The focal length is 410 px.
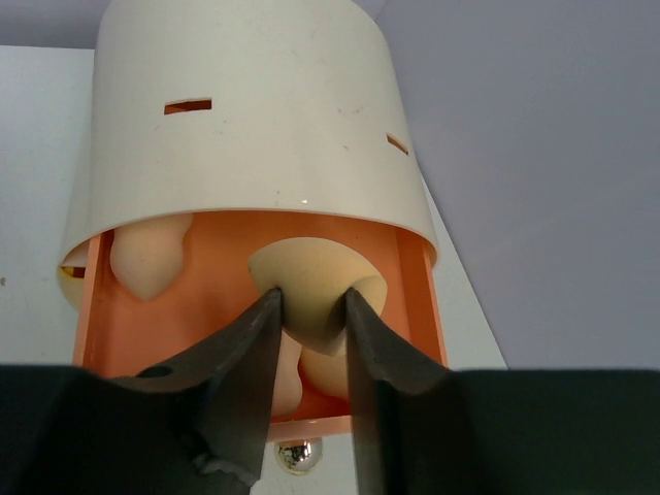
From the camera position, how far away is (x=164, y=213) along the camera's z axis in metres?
0.165

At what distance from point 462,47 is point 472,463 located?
546 millimetres

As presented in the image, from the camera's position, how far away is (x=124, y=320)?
19.1 centimetres

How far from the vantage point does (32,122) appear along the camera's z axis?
39.0 centimetres

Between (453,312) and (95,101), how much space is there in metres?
0.438

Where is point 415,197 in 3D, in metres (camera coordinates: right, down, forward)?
(0.047, -0.031, 0.222)

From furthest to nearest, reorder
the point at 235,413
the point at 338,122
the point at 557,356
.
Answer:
the point at 557,356, the point at 338,122, the point at 235,413

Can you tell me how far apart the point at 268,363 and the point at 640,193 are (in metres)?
0.389

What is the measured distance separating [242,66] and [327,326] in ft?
0.440

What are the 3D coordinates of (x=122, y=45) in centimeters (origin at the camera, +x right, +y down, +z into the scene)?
(-11.3, -11.3, 21.7)

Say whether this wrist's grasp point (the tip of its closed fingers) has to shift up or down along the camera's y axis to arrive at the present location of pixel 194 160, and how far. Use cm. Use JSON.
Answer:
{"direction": "up", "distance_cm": 5.7}

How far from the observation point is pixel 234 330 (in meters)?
0.101

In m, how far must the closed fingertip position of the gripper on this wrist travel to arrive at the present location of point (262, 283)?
0.021

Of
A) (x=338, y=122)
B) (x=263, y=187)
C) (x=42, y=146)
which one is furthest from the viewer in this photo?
(x=42, y=146)

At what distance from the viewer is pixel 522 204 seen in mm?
458

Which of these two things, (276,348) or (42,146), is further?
(42,146)

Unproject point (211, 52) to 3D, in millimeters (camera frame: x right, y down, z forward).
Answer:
(-58, -99, 198)

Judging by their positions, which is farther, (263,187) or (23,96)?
(23,96)

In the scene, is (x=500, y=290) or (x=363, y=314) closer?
(x=363, y=314)

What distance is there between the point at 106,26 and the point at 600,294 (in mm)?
470

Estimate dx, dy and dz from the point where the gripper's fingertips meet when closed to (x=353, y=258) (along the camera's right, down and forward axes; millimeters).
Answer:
(15, -15, 1)

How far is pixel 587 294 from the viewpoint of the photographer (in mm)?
413

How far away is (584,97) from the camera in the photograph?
37.8 cm

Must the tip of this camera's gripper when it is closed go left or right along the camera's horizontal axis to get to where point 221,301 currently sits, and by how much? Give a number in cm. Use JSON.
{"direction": "left", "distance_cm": 5.3}

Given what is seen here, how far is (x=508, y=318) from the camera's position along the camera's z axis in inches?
19.81

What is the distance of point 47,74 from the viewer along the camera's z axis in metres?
0.413

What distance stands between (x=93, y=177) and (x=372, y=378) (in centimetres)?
18.0
